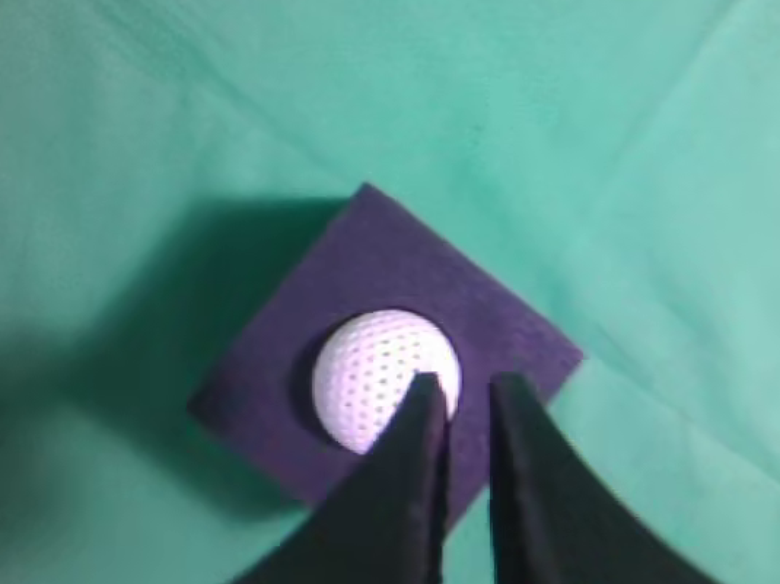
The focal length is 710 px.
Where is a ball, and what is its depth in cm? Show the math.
Pixel: (371, 369)
Edge pixels: (313, 403), (452, 347)
Size in pixels = sqrt((452 - 313)^2 + (403 - 347)^2) = 150 px
True size ≈ 4.1 cm
Depth = focal length * true size / size in pixels = 710 * 4.1 / 150 = 19.4 cm
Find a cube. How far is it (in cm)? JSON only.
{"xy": [490, 309], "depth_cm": 20.4}
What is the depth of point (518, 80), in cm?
29.1
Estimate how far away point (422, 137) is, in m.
0.289
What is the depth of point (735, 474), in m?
0.288
